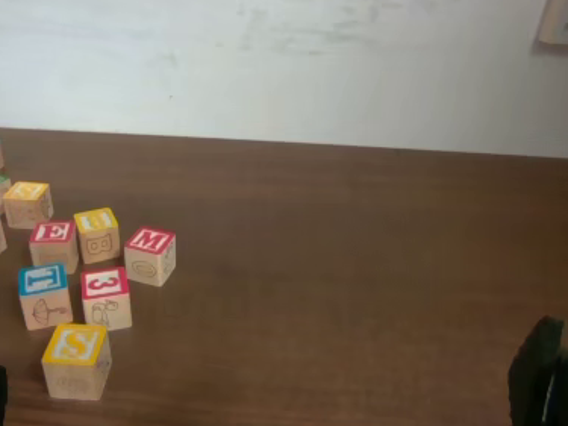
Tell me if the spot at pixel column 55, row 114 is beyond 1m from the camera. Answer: no
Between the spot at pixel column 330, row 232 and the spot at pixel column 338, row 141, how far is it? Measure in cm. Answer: ~20.8cm
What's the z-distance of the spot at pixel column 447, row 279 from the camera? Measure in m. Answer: ~0.420m
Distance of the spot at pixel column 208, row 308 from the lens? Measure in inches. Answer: ~14.1in
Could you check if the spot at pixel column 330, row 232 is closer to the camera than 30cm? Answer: no
